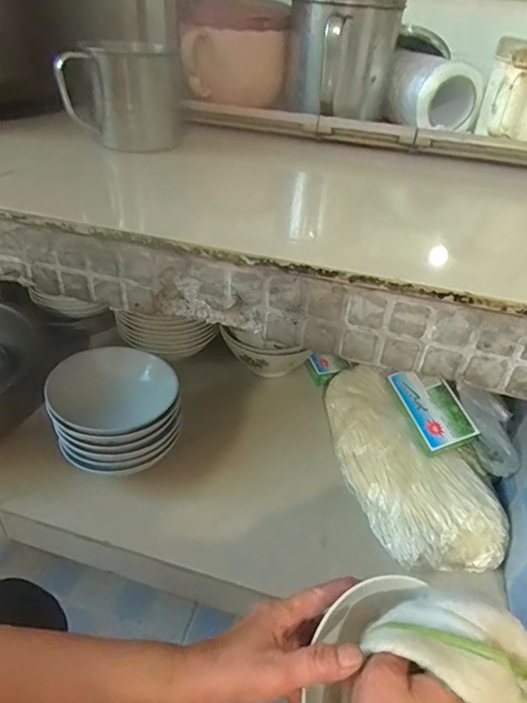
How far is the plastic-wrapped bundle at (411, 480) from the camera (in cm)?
61.6
